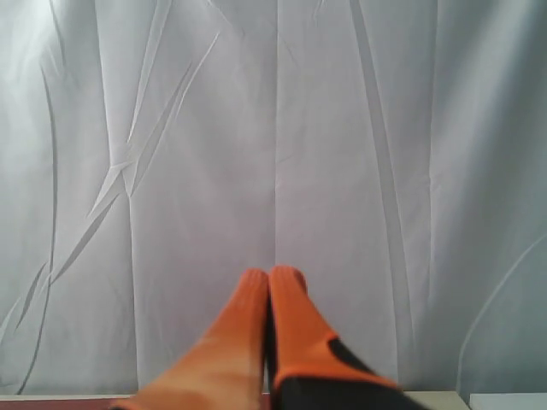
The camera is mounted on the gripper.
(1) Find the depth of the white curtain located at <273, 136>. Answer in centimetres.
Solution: 70.3 cm or so.
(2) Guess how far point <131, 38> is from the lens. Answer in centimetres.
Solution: Around 67.1 cm.
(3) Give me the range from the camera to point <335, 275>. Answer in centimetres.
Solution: Somewhere near 74.7 cm.
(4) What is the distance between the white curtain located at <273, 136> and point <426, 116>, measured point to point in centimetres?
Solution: Close to 25.5 cm.
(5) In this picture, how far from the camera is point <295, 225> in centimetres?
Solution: Estimated at 72.9 cm.
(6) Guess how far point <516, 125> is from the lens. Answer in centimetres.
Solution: 70.8 cm or so.
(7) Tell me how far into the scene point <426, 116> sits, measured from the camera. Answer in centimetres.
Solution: Around 70.4 cm.
